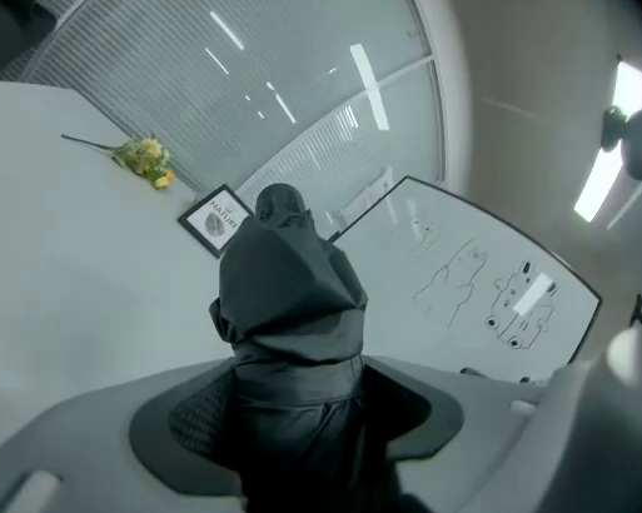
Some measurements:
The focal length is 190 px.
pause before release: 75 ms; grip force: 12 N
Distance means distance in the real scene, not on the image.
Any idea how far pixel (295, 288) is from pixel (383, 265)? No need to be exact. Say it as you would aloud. eighty-seven centimetres
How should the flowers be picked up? Gently, by the stem.
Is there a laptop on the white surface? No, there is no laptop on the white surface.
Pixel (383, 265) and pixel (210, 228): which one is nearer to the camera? pixel (210, 228)
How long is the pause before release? 75 ms
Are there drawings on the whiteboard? Yes, line drawings.
